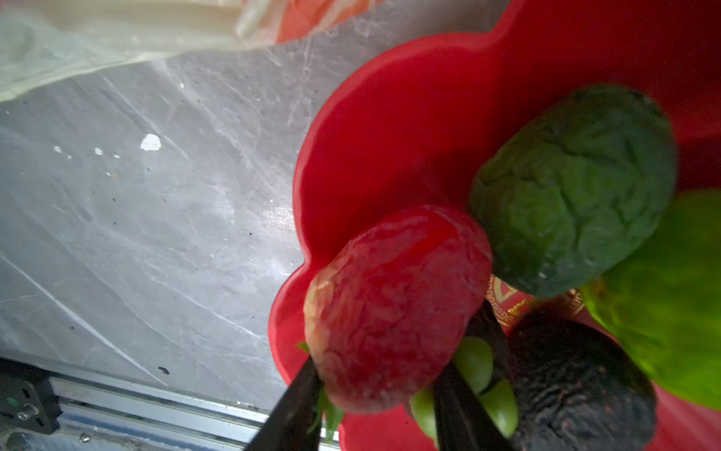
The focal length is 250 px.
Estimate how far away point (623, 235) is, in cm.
7.5
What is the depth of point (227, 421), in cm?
21.6
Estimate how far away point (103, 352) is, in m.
0.206
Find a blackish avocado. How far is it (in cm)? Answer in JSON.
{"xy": [577, 382], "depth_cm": 10.4}
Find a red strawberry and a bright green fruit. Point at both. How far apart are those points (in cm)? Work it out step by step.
Red strawberry: pixel (389, 308), depth ≈ 6.9 cm
Bright green fruit: pixel (671, 297), depth ≈ 8.2 cm
Offset across the image ≈ 9.3 cm
Depth offset = 8.2 - 6.9 = 1.3 cm
Distance = √(offset across the image² + depth offset²) = √(9.3² + 1.3²) = 9.4 cm
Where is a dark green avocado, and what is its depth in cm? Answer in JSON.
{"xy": [573, 191], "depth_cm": 7.5}
